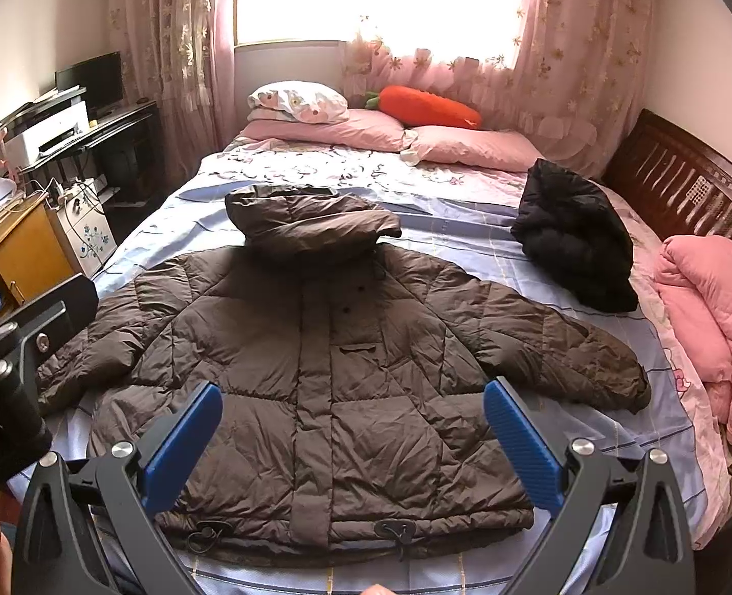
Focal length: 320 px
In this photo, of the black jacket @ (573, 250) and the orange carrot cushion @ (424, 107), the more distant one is the orange carrot cushion.
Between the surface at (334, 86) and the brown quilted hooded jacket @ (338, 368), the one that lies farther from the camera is the surface at (334, 86).
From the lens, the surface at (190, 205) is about 72.1 centimetres away.
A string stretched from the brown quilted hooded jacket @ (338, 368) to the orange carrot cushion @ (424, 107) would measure 124.6 centimetres.
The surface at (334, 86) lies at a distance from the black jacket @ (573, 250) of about 129.3 centimetres.
